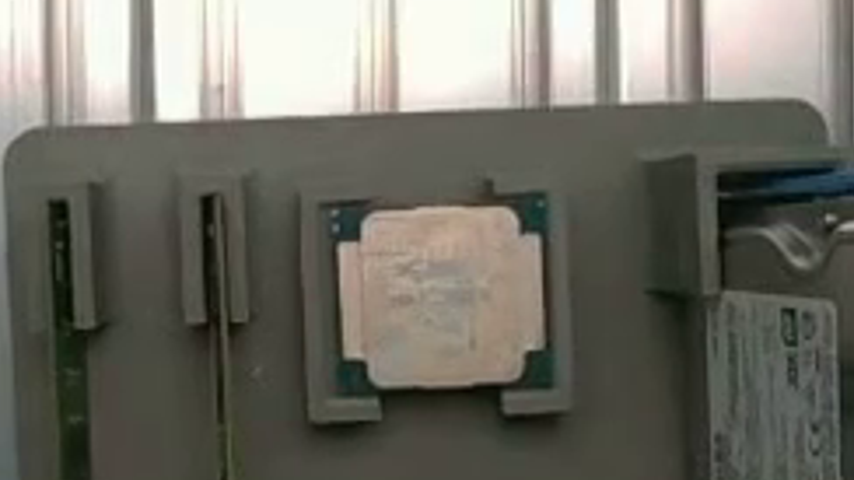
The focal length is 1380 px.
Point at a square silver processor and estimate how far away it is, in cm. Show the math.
Pixel: (435, 278)
Opposite edges: (342, 301), (545, 293)
Span in the image = √((545 − 342)² + (301 − 293)²) = 203 px
Physical span ≈ 4.9 cm
Depth = focal length × physical span / span in the image = 1380 × 4.9 / 203 = 33.3 cm
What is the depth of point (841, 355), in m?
0.248
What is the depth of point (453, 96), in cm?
35.1
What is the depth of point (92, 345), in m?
0.343
